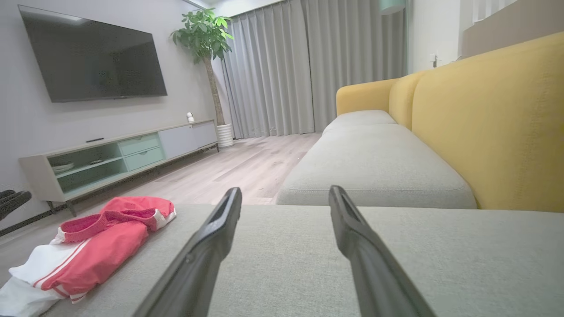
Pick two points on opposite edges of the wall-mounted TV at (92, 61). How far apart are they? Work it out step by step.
Actual size ≈ 75.9 cm
Opposite edges: (90, 20), (95, 99)
Size in pixels = √((95 - 90)² + (99 - 20)²) = 79 px
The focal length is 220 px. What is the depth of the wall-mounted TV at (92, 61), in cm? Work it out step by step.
Depth = focal length × actual size / size in pixels = 220 × 75.9 / 79 = 211.4 cm
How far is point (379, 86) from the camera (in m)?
2.546
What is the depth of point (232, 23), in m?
3.718
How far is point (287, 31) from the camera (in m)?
3.481
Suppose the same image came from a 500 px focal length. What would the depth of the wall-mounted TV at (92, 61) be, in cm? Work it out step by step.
Depth = focal length × actual size / size in pixels = 500 × 75.9 / 79 = 480.4 cm
